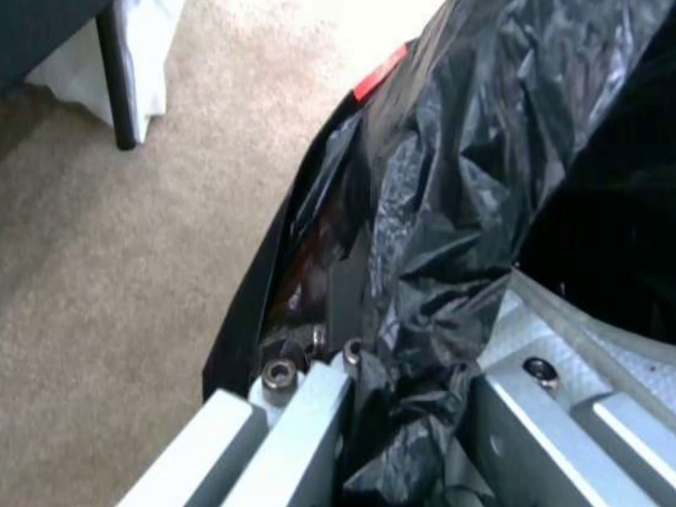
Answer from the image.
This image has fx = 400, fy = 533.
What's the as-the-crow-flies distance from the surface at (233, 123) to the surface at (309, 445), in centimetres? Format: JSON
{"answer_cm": 65.1}
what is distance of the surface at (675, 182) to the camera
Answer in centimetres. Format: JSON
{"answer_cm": 15.4}
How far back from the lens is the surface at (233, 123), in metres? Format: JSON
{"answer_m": 0.677}
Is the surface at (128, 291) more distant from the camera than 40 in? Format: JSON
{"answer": false}
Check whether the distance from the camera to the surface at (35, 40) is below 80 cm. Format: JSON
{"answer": true}
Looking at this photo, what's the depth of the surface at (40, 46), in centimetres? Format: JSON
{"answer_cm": 37.6}
